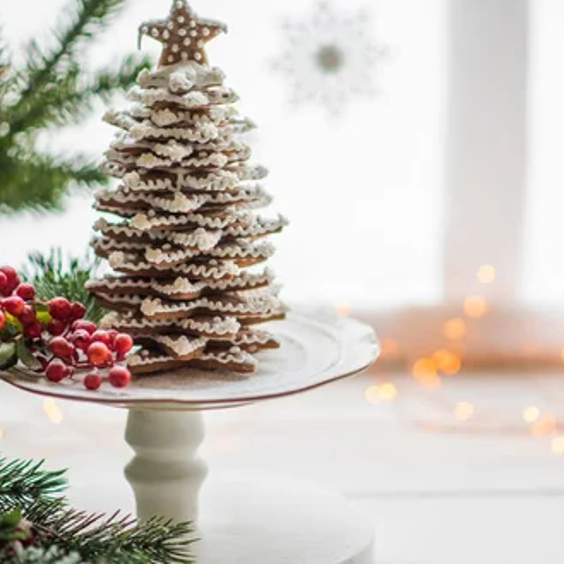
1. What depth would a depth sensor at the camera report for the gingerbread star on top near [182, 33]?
1.124 meters.
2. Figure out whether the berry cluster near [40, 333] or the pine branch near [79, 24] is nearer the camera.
The berry cluster.
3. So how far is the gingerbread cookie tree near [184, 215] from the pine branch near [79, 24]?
0.240 meters.
